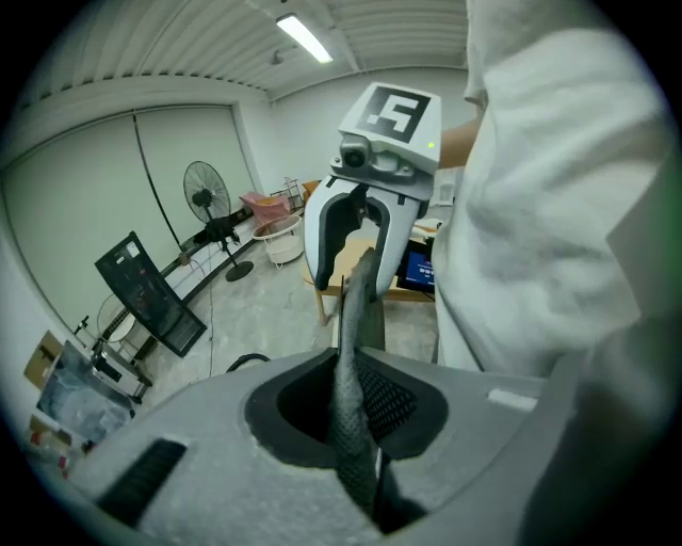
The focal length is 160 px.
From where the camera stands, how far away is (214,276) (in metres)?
2.03

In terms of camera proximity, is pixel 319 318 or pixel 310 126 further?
pixel 310 126

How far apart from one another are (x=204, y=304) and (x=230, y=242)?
3.677ft

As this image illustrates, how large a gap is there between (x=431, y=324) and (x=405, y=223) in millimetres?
1094

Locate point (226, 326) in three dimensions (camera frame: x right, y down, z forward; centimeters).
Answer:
(-105.8, 53.7, 125.4)

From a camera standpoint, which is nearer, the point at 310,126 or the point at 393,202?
the point at 393,202

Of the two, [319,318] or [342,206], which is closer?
[342,206]

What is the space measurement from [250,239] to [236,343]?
2106mm

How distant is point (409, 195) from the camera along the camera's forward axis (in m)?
0.13

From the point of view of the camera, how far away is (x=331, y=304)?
130.3 cm

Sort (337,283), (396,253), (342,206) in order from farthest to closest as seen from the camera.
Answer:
(337,283) > (342,206) > (396,253)

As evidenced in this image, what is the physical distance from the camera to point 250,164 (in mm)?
2525

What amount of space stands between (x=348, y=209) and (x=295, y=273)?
5.404 feet

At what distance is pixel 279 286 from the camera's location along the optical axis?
160.7 centimetres

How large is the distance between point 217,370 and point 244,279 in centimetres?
114.3

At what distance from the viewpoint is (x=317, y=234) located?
14.8cm

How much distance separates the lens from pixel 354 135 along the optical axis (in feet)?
0.40

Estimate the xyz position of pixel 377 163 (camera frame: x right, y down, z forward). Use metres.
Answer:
(0.034, -0.098, 0.132)

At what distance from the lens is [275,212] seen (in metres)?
2.44

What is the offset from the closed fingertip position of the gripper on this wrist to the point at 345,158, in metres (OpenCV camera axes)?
(-0.004, -0.156, 0.022)

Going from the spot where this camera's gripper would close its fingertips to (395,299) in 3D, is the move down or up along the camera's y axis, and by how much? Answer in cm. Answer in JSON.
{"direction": "down", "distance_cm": 10.1}

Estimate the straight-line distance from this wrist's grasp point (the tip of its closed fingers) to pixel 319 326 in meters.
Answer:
1.11

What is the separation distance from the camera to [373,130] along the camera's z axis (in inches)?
4.57

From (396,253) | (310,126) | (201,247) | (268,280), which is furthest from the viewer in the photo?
(310,126)

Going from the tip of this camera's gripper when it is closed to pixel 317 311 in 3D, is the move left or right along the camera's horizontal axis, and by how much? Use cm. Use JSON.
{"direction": "left", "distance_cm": 20.3}

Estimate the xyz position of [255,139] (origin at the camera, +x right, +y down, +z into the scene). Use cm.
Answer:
(-163.9, -247.7, 235.4)

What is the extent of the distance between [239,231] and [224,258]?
0.53 metres
